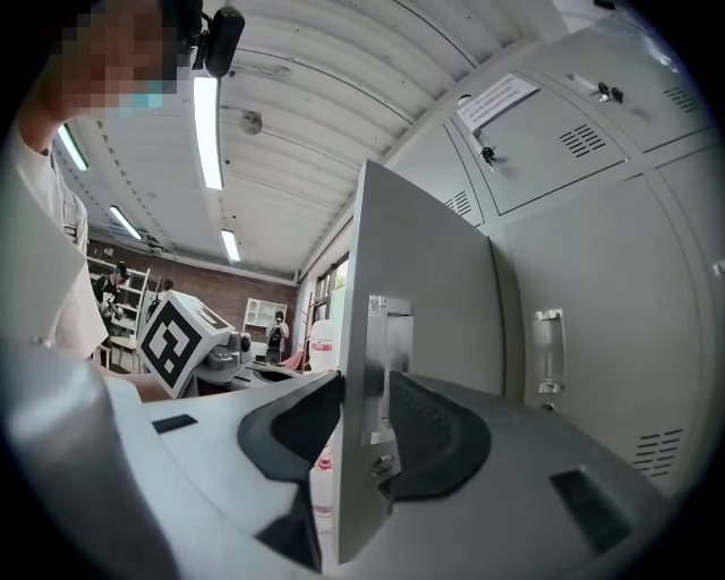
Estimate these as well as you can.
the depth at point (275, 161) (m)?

1.50 m

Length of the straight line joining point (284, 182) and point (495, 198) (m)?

2.28 m

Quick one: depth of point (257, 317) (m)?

3.89 m

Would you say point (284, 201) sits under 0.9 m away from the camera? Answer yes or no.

no

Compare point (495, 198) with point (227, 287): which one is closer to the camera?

point (495, 198)

